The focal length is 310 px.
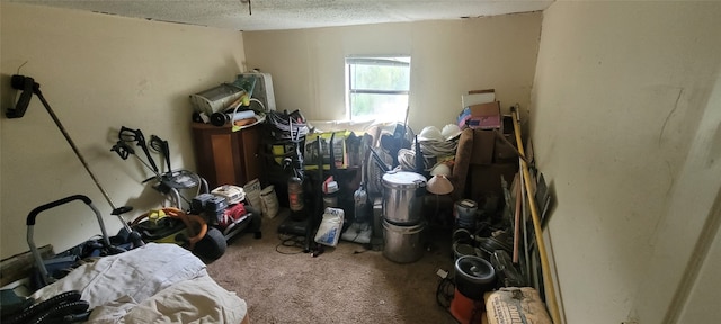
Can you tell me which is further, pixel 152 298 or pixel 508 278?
pixel 508 278

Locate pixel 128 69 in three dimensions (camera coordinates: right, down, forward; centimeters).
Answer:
(-193, -77, 257)

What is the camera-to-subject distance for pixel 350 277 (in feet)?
7.91

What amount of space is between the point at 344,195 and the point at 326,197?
239mm

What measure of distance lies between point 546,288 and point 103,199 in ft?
10.2

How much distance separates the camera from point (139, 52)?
104 inches

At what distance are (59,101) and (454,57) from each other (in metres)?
3.26

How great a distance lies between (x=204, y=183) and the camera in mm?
2994

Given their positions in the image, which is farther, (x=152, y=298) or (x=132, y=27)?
(x=132, y=27)

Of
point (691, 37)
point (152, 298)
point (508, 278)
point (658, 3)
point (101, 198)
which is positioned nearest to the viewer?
point (691, 37)

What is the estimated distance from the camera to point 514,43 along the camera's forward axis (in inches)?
115

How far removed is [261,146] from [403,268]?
81.1 inches

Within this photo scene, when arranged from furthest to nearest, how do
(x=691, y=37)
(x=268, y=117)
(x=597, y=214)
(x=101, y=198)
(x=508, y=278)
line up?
(x=268, y=117)
(x=101, y=198)
(x=508, y=278)
(x=597, y=214)
(x=691, y=37)

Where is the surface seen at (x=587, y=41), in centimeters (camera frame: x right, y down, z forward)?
(105, -56, 143)

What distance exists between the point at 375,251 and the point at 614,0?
228 cm

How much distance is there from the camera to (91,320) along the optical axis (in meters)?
1.28

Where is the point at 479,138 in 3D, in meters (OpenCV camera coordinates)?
(1.04, -0.20, 2.71)

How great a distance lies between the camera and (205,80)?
3301mm

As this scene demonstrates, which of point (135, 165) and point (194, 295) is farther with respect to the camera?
point (135, 165)

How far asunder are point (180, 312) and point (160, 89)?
89.5 inches

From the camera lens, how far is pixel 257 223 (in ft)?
9.94

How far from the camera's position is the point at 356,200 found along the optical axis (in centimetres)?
295

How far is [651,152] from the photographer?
0.78 metres
